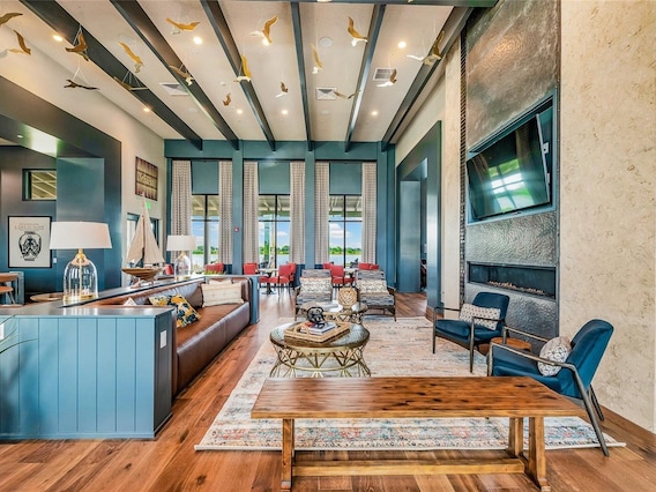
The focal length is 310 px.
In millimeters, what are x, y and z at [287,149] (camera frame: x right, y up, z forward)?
(-1257, 2940, 9408)

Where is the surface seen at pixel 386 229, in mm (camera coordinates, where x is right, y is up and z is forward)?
(1791, 515, 9546)

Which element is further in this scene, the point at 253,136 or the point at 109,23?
the point at 253,136

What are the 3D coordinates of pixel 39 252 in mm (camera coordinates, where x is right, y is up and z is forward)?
(-6363, -141, 6741)

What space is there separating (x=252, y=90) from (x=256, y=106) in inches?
25.0

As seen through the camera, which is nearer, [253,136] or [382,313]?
[382,313]

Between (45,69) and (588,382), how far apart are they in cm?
787

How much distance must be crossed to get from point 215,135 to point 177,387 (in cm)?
794

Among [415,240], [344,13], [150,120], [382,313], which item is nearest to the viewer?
[344,13]

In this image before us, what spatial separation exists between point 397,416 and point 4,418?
2650mm

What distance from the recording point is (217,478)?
5.79 feet

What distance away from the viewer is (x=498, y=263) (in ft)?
12.8

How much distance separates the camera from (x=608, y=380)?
253cm

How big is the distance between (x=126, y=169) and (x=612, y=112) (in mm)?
8420

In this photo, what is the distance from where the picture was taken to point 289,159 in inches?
376

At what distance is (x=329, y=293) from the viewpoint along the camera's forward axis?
6001 millimetres

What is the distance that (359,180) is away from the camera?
1004 centimetres

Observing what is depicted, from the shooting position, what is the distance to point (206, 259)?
9.95 metres

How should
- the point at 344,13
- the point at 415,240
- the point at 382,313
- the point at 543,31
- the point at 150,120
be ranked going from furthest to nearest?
the point at 415,240 → the point at 150,120 → the point at 382,313 → the point at 344,13 → the point at 543,31

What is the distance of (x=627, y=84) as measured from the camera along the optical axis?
235 centimetres

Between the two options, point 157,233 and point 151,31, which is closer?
point 151,31

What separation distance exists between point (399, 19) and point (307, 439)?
501 centimetres

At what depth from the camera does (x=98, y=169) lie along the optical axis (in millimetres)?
6230
